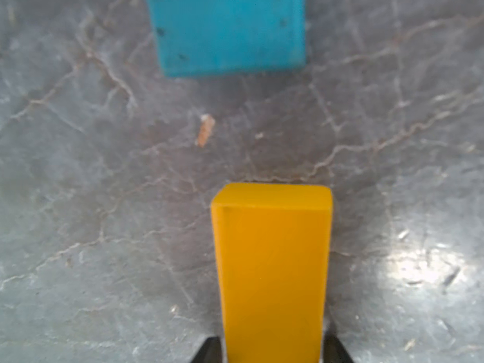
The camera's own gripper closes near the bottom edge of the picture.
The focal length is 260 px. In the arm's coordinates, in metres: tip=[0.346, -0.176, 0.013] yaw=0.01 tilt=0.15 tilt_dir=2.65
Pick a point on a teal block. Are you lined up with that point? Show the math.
Teal block: at (226, 23)
Spot straight below the gripper: (270, 353)
Gap right in the picture ~ -0.006 m
Gap up in the picture ~ 0.093 m
Picture right, in the arm's axes = (cos(yaw), sin(yaw)) = (cos(0.01), sin(0.01)) = (1.000, 0.010)
Picture up, in the arm's axes = (-sin(yaw), cos(yaw)) = (-0.010, 1.000)
Move = gap right * picture right + gap up * picture up = -0.006 * (1.000, 0.010) + 0.093 * (-0.010, 1.000) = (-0.007, 0.093) m
Goal = tip + move = (0.346, -0.176) + (-0.007, 0.093) = (0.339, -0.083) m
Distance to move = sqrt((-0.007)**2 + 0.093**2) = 0.093 m
Lined up (within 0.02 m)? 0.093 >= 0.02, so no
